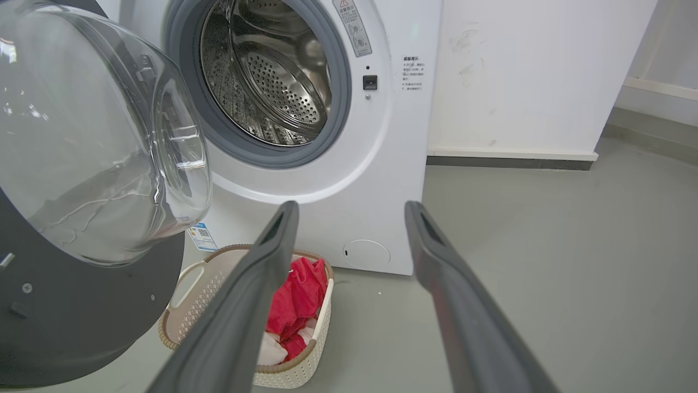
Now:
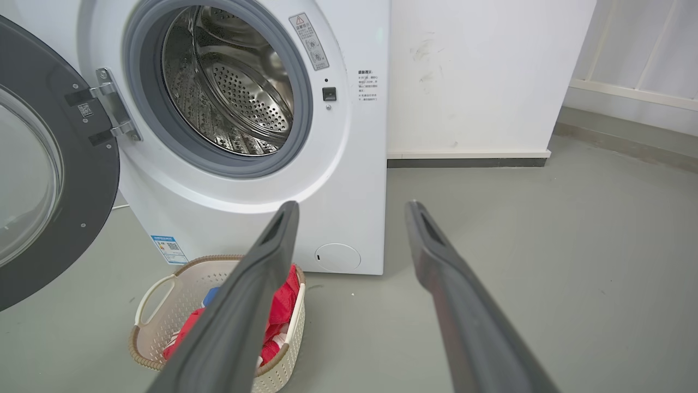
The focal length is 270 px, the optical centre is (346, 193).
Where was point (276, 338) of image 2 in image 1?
[301, 332]
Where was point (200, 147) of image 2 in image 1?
[234, 135]
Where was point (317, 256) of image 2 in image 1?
[345, 252]
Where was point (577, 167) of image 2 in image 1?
[627, 173]
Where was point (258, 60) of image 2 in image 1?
[293, 49]
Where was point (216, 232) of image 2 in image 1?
[245, 221]
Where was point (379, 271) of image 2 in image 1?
[409, 270]
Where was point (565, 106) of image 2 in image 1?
[617, 106]
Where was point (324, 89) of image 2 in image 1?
[364, 77]
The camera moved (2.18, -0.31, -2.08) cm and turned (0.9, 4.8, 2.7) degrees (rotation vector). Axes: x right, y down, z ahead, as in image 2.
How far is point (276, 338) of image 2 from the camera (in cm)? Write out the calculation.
Same point in image 1: (301, 332)
Lens distortion: small
With the camera's turn undone = (301, 332) rotated by (-0.9, -4.8, -2.7) degrees = (284, 342)
Disparity in x = 284 - 276 = 8 px, too small to triangulate
Depth ≈ 54.2 cm
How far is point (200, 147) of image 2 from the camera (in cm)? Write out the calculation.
Same point in image 1: (234, 135)
Lens distortion: small
With the camera's turn undone = (234, 135) rotated by (-0.9, -4.8, -2.7) degrees = (204, 143)
Disparity in x = 204 - 200 = 4 px, too small to triangulate
Depth ≈ 58.5 cm
